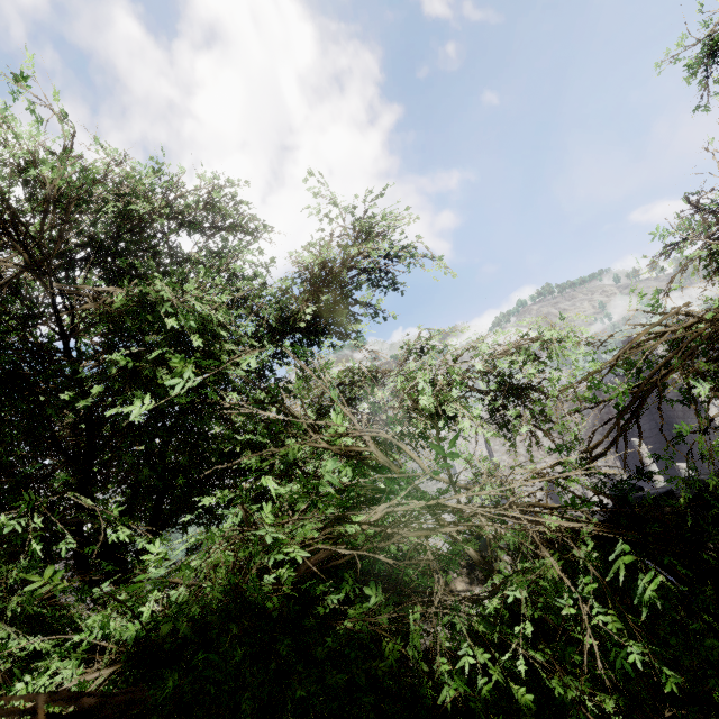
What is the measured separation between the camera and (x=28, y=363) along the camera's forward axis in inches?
178

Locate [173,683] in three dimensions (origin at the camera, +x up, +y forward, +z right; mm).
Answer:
(-992, 1101, -569)

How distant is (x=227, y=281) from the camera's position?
17.6 ft

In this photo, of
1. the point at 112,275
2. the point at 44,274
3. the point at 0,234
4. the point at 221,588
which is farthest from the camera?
the point at 112,275

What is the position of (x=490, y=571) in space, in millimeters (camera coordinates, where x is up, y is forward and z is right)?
(-1026, 1741, 634)

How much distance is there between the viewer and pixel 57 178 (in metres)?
2.07

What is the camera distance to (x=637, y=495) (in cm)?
616

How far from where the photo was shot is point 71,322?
310cm

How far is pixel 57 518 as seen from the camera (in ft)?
8.00

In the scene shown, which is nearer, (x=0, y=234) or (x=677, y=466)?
(x=0, y=234)

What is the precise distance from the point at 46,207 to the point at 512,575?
3.32 m

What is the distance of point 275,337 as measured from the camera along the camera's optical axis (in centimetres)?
516

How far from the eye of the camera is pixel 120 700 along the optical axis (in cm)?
100

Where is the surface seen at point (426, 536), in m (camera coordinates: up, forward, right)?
(-0.92, 1.86, 0.35)

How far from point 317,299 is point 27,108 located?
3.28m

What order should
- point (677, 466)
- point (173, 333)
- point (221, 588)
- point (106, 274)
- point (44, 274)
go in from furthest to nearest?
point (677, 466)
point (106, 274)
point (173, 333)
point (44, 274)
point (221, 588)

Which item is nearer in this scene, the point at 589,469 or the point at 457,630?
the point at 457,630

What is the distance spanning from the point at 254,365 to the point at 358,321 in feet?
13.3

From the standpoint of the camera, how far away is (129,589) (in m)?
1.21

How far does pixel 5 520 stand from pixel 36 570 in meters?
0.39

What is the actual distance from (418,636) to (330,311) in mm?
4440

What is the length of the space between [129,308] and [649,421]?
94.3ft

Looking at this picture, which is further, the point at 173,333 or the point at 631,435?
the point at 631,435
